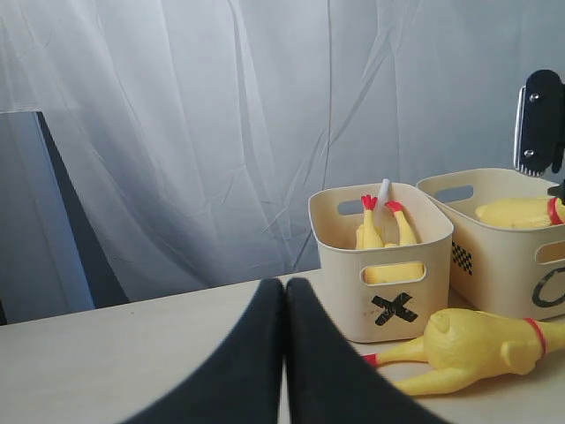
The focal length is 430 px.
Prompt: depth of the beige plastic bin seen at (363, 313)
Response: around 55.5 centimetres

